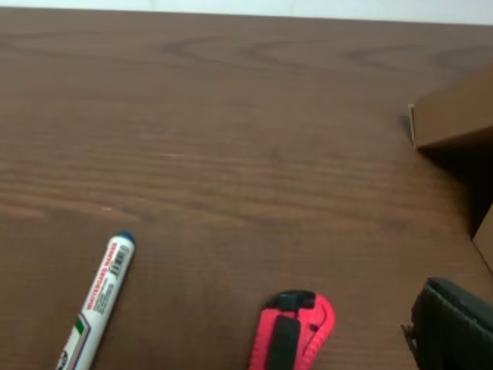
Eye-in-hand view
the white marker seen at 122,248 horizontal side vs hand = left
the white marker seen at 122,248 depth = 27.6 centimetres
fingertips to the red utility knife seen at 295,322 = 17.1 centimetres
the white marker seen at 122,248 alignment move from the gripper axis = 3.7 centimetres left, then 10.9 centimetres down
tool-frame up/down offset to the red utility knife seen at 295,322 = 12.2 centimetres down
